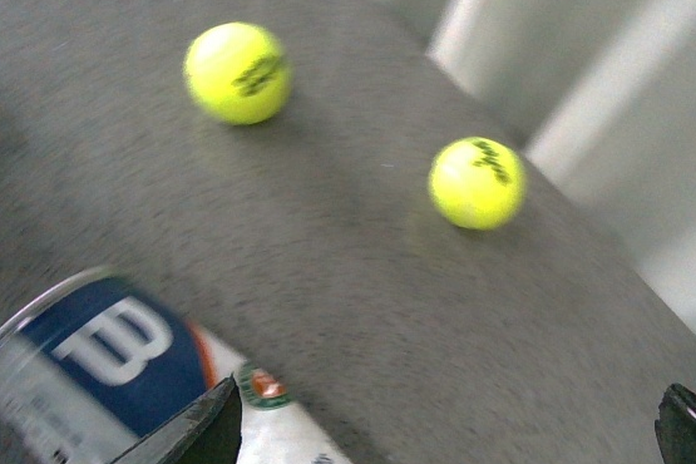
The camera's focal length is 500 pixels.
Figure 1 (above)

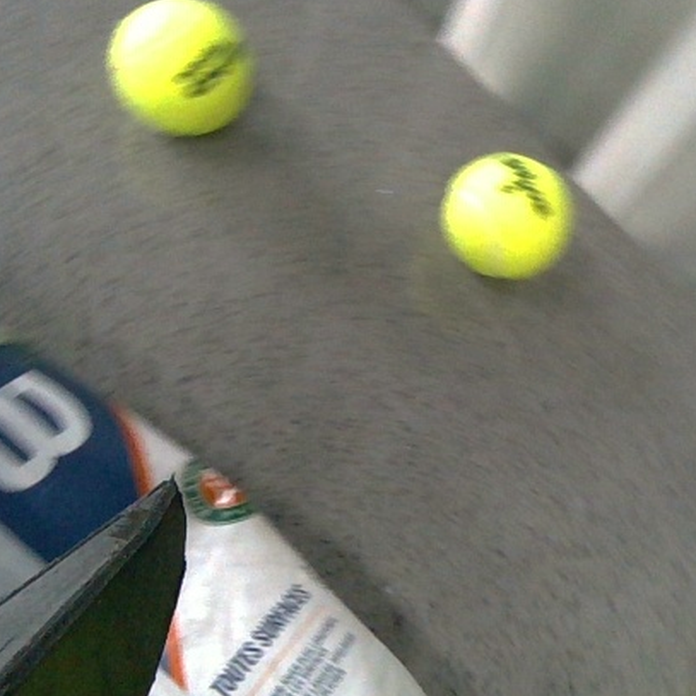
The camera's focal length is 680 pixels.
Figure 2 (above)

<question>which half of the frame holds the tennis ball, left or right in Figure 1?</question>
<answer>left</answer>
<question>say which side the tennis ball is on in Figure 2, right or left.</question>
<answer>left</answer>
